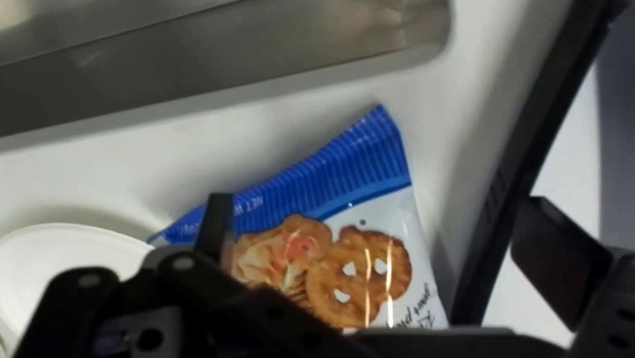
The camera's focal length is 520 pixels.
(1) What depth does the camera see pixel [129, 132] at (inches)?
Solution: approx. 9.0 inches
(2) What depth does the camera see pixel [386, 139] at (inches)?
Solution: approx. 8.1 inches
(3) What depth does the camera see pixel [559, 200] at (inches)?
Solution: approx. 8.8 inches
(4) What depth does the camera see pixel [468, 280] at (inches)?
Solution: approx. 9.0 inches
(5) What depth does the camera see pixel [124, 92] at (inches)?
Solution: approx. 15.4 inches
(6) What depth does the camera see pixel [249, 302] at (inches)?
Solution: approx. 3.7 inches
